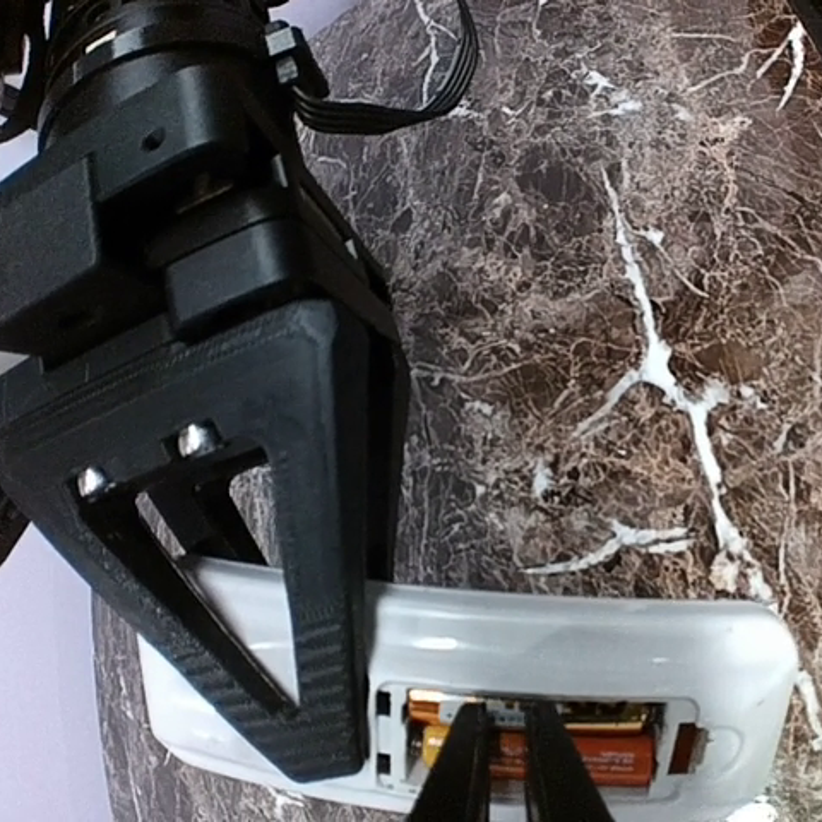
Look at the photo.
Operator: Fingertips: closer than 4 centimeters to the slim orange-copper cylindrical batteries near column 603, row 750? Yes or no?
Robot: yes
